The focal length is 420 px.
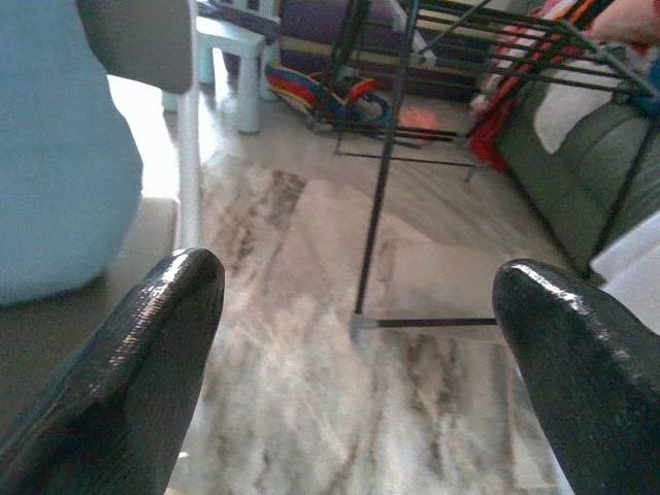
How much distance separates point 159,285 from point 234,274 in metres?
0.92

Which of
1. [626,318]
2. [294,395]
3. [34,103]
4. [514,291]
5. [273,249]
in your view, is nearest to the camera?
[626,318]

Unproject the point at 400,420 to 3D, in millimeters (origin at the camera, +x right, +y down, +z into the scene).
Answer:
(127, 340, 818)

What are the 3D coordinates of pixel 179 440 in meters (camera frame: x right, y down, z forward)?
(-0.030, 0.037, 0.079)

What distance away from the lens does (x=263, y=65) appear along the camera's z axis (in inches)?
52.10

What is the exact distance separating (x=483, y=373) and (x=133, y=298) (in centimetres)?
96.6

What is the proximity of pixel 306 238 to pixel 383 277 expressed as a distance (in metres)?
0.22

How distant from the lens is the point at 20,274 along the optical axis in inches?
14.88

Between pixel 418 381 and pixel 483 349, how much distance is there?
0.636ft

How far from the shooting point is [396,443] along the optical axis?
78.4 cm

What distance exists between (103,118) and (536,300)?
39.4cm

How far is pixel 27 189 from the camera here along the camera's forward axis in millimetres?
352

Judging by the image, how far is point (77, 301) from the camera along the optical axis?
427 mm

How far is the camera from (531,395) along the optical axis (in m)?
0.09

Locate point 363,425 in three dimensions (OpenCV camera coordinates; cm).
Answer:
(5.3, 34.0, 79.5)

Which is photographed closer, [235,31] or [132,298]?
[132,298]

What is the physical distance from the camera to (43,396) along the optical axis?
57mm

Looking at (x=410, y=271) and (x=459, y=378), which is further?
(x=410, y=271)

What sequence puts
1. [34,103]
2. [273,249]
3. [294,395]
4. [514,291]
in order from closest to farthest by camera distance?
1. [514,291]
2. [34,103]
3. [294,395]
4. [273,249]

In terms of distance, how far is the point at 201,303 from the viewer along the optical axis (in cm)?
8.6

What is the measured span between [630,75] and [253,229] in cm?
89.0

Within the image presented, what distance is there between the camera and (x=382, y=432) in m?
0.79

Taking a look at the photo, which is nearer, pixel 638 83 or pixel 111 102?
pixel 111 102
